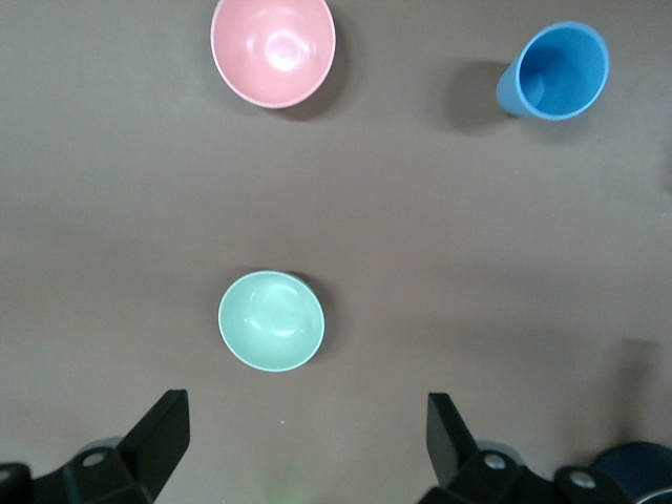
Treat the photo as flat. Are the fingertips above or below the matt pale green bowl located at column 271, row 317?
below
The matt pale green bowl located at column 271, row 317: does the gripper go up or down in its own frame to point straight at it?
down
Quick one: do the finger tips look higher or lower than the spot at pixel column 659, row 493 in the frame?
higher
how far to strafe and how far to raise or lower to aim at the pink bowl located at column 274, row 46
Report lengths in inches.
left 2.4in, up 10.4in
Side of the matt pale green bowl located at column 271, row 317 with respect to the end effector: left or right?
left
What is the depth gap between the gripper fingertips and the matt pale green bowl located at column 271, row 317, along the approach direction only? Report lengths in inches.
15.3in
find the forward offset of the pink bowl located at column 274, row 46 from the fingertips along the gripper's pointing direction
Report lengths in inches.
13.6in
